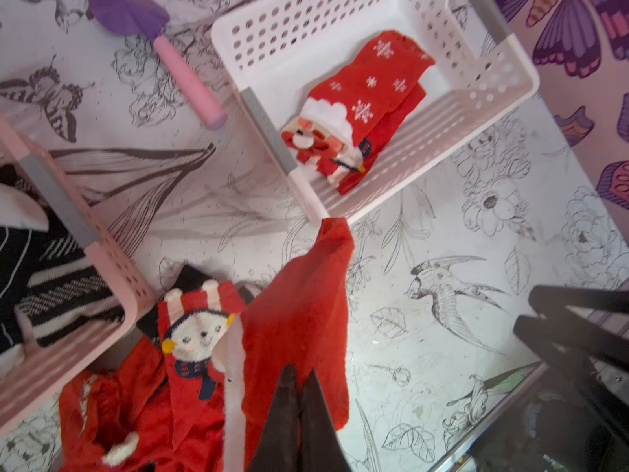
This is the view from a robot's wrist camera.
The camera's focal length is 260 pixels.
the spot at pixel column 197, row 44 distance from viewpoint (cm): 31
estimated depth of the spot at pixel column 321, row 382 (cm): 9
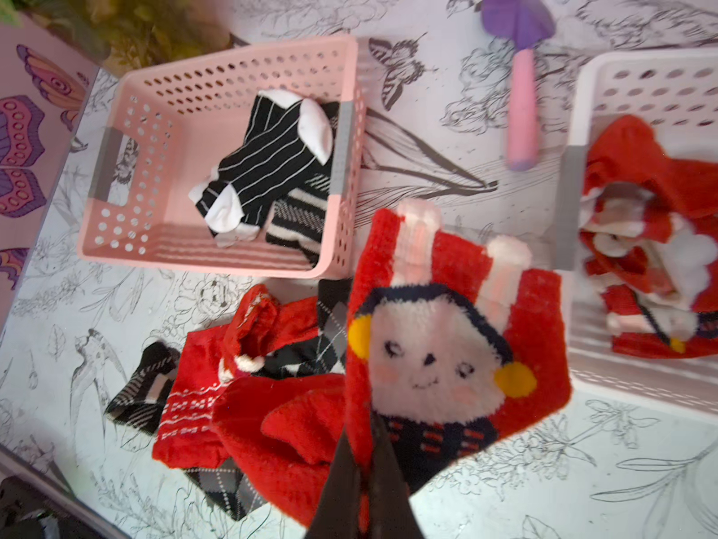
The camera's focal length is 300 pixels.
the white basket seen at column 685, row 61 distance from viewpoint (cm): 19
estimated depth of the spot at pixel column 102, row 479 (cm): 37
